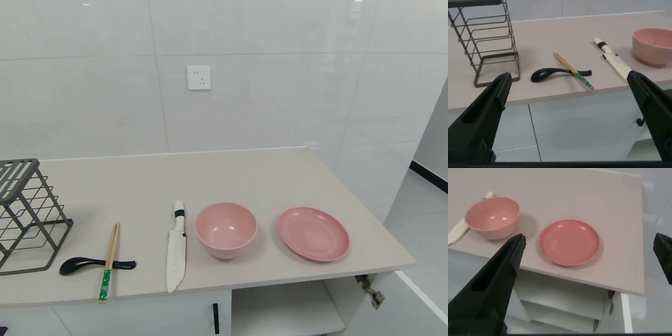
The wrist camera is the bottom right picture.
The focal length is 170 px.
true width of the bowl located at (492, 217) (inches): 5.8
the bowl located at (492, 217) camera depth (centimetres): 52.8
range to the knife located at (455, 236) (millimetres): 492
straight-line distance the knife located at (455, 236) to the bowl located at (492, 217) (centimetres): 11.8
